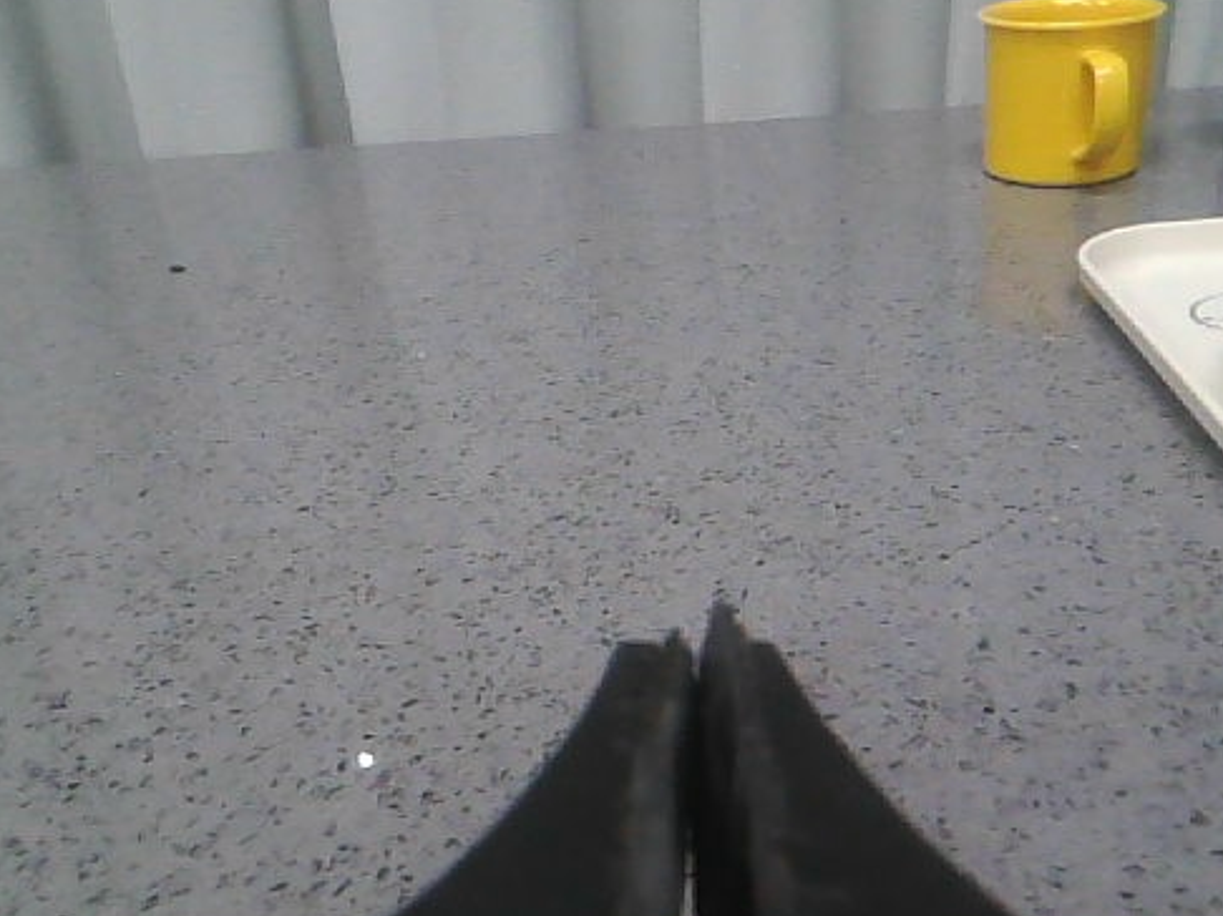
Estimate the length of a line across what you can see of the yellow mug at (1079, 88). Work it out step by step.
Real size ≈ 6.7 cm
Edge pixels: (987, 92), (1151, 86)
Size in the image = sqrt((1151 - 987)^2 + (92 - 86)^2) = 164 px
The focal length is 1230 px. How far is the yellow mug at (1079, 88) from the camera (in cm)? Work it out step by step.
Depth = focal length * real size / size in the image = 1230 * 6.7 / 164 = 50.2 cm
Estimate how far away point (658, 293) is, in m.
0.454
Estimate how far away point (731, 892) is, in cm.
8.9
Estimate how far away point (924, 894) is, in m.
0.076
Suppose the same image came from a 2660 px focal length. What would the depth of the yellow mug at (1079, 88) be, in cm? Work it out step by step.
Depth = focal length * real size / size in the image = 2660 * 6.7 / 164 = 108.7 cm
